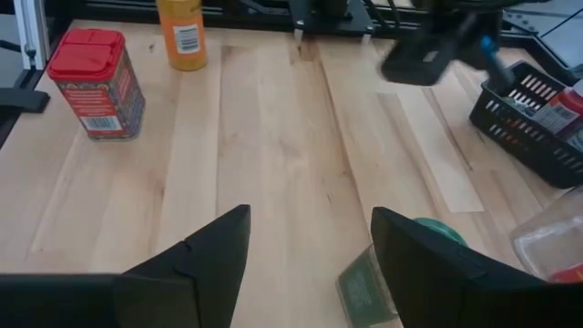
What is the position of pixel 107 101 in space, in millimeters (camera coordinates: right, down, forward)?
(-156, -55, 251)

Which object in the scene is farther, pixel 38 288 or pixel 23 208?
pixel 23 208

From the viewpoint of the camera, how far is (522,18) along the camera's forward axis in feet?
1.751

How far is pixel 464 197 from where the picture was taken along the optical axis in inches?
12.22

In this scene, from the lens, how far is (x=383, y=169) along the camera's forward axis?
0.317 m

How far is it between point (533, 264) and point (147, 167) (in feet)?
1.232

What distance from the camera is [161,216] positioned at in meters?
0.254

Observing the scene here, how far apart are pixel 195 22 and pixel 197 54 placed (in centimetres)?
3.8

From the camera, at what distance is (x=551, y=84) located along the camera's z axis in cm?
37.1

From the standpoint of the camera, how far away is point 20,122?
0.290 metres

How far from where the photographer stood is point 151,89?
33.9 cm

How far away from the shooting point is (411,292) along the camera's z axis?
0.257 ft

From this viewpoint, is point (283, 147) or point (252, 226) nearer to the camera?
point (252, 226)

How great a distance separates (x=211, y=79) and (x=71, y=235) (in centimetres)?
22.0

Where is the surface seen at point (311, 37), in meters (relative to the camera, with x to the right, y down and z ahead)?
(0.033, -0.192, 0.444)

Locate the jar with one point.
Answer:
[443,230]

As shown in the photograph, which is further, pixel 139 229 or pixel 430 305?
pixel 139 229

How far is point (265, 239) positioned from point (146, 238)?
98mm
